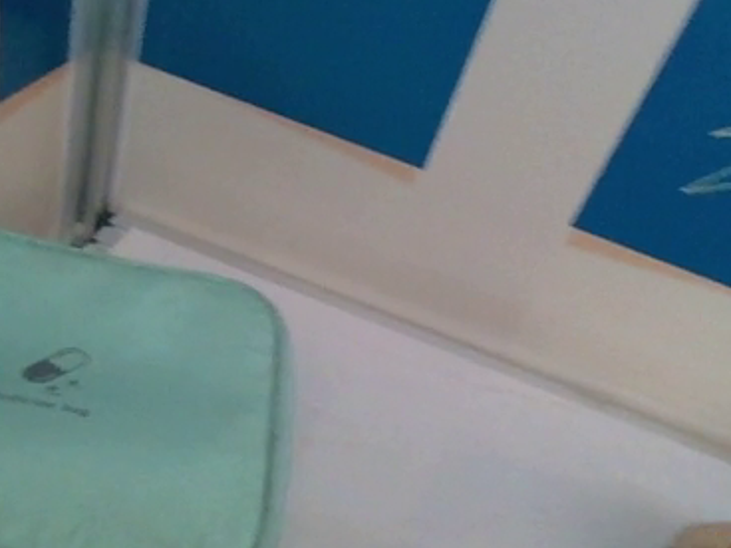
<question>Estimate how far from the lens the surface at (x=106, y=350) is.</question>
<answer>It's about 428mm away.</answer>
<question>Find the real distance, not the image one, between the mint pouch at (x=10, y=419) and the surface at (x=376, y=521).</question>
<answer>About 244mm, straight-line.</answer>
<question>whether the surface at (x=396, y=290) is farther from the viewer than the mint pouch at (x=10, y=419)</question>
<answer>Yes</answer>
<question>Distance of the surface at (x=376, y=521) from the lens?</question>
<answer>505mm, roughly.</answer>
